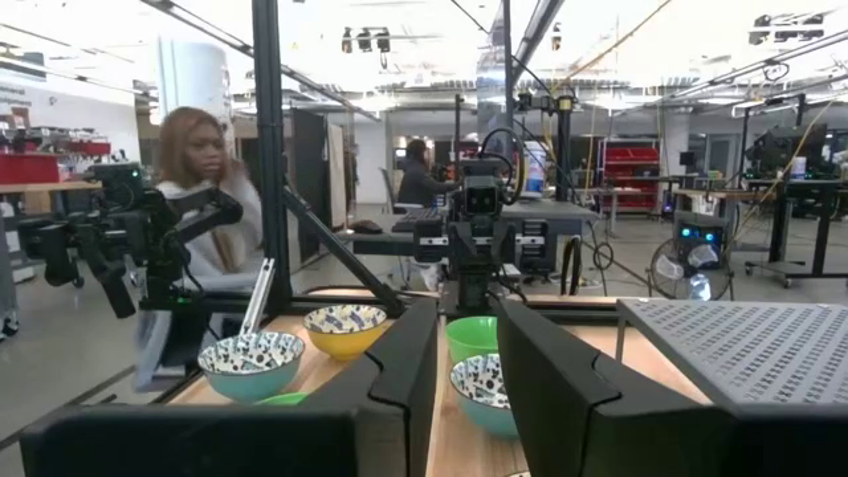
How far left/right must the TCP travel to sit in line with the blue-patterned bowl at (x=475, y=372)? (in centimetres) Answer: 4.4 cm right
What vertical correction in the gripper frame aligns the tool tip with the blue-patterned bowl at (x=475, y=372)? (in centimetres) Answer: 25.6 cm down
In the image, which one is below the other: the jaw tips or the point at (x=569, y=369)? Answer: the point at (x=569, y=369)
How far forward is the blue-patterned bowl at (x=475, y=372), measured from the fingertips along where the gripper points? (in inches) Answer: ~12.2 in
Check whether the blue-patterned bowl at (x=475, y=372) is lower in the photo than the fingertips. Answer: yes
